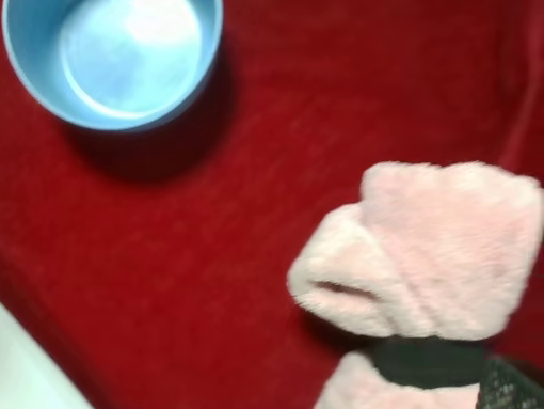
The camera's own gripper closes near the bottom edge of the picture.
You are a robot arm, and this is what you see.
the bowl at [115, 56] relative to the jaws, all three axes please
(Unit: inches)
left 1.8 inches, up 1.0 inches, forward 11.8 inches
